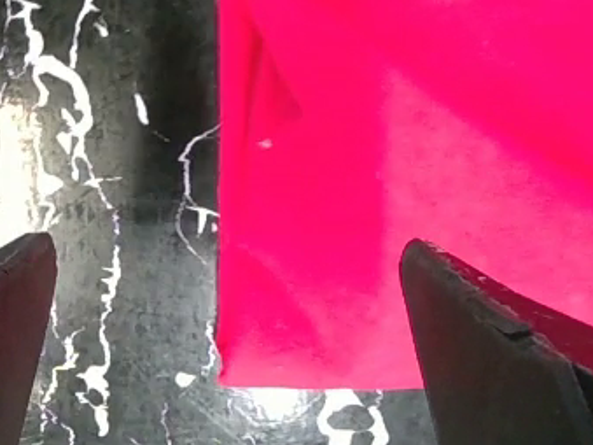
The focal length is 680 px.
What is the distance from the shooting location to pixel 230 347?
0.23 m

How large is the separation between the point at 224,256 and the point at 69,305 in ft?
0.18

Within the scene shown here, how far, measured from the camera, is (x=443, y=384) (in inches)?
5.08

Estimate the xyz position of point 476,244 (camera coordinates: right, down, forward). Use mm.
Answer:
(57, 7, 223)

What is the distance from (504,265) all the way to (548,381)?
143 mm

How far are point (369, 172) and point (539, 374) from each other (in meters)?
0.13

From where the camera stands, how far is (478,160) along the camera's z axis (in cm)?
21.6

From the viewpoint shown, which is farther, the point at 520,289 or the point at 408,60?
the point at 520,289

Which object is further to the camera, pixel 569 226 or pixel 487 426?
pixel 569 226

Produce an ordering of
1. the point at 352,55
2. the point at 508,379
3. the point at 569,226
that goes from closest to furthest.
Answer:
the point at 508,379, the point at 352,55, the point at 569,226

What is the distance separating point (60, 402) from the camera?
23.7 centimetres

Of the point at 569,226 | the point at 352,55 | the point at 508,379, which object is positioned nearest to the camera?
the point at 508,379

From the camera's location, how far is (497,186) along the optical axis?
219 millimetres

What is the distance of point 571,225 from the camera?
224 mm

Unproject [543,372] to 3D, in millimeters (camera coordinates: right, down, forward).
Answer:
(30, 18, 88)

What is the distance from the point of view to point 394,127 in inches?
8.29

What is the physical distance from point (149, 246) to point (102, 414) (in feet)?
0.21

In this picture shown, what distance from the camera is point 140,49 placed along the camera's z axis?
0.21 meters

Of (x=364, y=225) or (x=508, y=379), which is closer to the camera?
(x=508, y=379)

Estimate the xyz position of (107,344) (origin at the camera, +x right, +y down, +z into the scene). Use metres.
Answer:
(-0.065, 0.042, 0.234)

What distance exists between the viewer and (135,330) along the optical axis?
0.23 meters

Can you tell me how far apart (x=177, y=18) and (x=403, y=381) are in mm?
142
